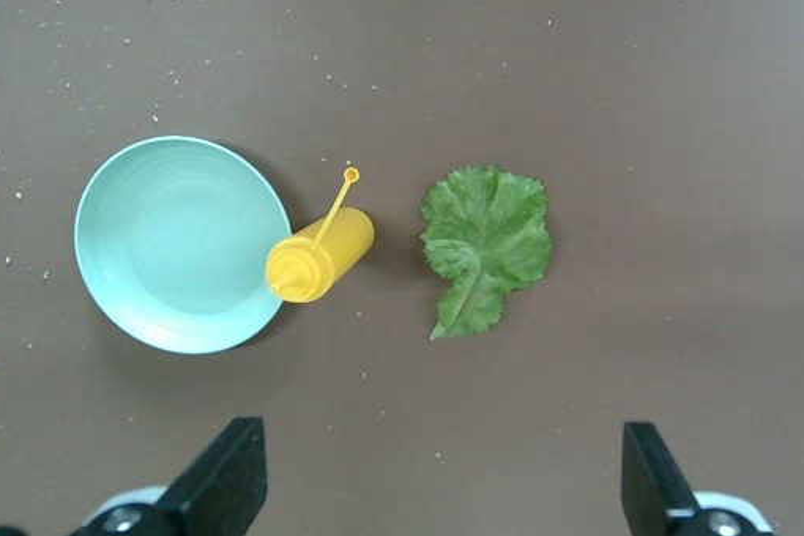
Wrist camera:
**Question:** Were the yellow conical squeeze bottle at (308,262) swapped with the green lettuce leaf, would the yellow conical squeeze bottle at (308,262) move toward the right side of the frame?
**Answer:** yes

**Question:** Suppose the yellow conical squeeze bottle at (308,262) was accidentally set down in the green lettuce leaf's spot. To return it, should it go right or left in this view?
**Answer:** left

